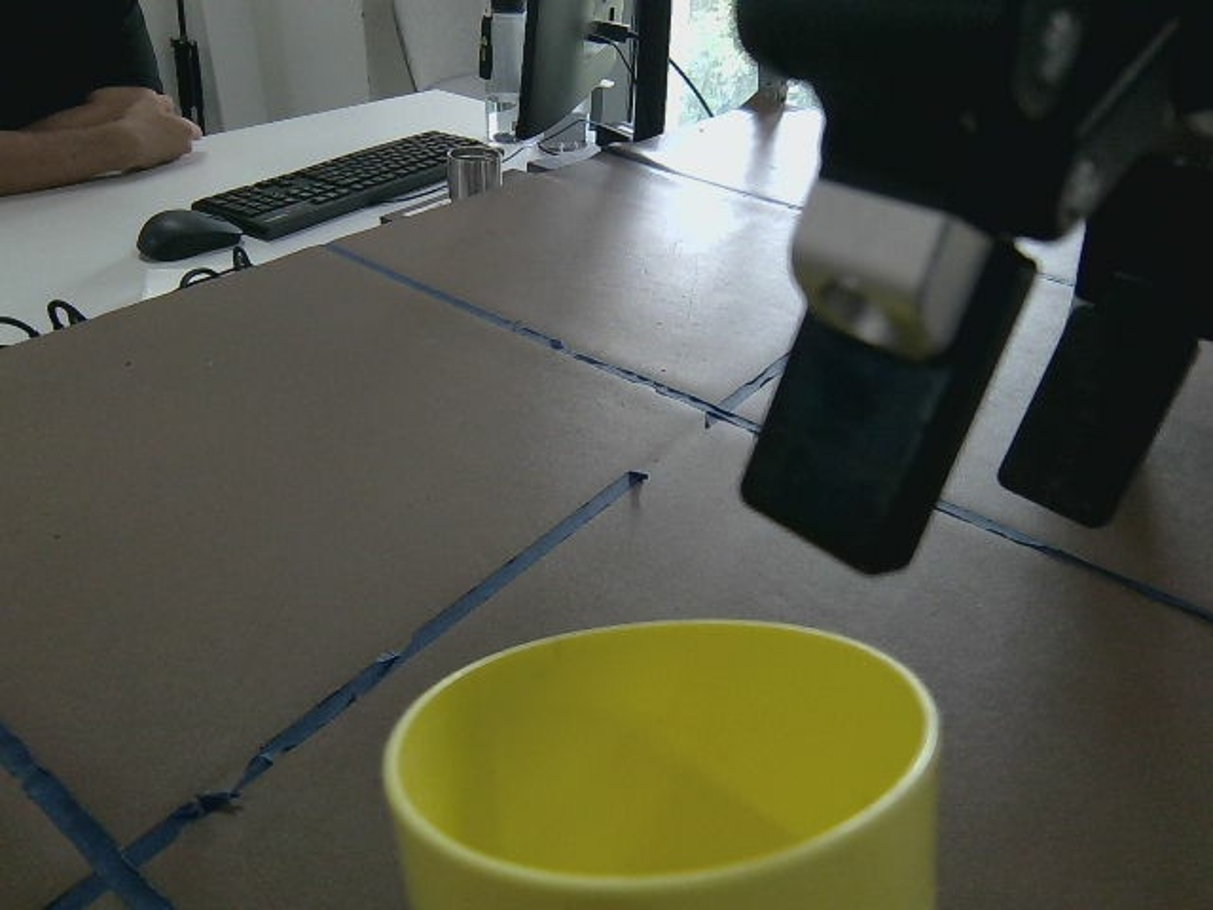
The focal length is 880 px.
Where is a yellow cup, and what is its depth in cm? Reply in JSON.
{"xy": [664, 778], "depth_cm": 16.4}
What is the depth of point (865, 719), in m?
0.148
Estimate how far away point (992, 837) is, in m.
0.324
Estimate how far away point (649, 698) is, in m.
0.166
